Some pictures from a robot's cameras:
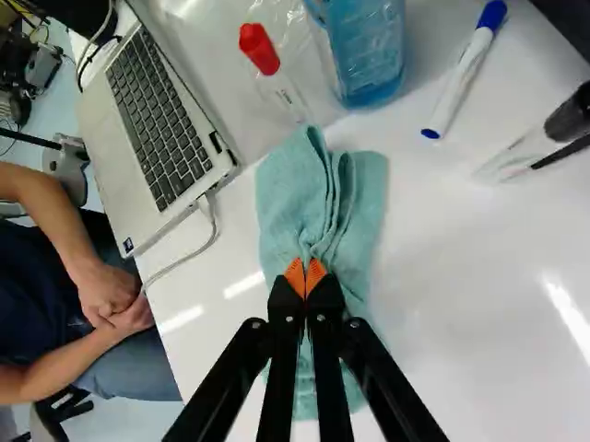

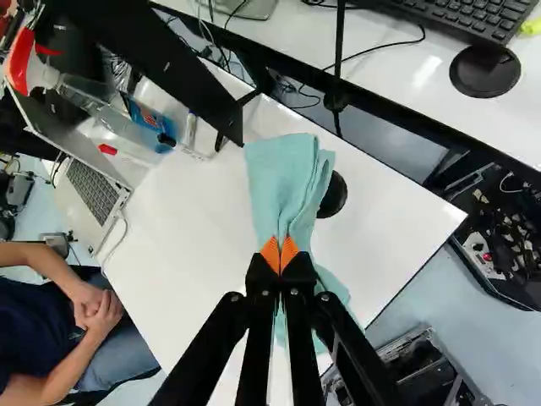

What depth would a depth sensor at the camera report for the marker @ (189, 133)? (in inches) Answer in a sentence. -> It's roughly 18.4 inches from the lens.
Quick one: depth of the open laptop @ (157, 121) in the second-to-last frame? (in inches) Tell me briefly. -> 11.8 inches, roughly.
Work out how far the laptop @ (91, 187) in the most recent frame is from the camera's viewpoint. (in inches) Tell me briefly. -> Roughly 22.6 inches.
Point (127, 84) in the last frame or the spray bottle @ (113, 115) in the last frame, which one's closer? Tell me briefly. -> Closer: the spray bottle @ (113, 115) in the last frame
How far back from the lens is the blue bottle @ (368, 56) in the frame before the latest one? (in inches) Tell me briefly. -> Close to 6.2 inches.
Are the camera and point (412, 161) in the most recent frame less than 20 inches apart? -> No
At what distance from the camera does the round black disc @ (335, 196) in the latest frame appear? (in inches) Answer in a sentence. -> The round black disc @ (335, 196) in the latest frame sits about 13.6 inches away.
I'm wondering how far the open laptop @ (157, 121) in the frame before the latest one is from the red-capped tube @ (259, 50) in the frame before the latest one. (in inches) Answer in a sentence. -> It's about 9.7 inches.
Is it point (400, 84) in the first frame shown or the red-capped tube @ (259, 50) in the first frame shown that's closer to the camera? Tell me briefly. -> The red-capped tube @ (259, 50) in the first frame shown.
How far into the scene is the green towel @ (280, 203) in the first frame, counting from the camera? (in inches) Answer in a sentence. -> That's 7.5 inches.
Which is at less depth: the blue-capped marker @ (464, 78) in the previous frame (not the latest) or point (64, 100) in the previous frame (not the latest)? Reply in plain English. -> Looks like the blue-capped marker @ (464, 78) in the previous frame (not the latest).
